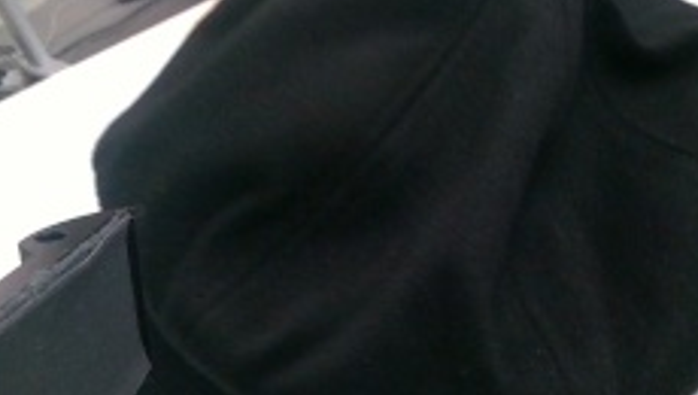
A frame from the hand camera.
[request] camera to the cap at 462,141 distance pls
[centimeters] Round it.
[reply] 17 centimeters
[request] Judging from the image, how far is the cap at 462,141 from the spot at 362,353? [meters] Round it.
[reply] 0.06 meters
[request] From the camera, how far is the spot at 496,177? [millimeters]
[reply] 156 millimeters
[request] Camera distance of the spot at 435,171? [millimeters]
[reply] 164 millimeters
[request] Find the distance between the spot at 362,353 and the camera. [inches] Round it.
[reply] 6 inches
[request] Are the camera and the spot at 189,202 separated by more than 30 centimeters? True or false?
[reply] False
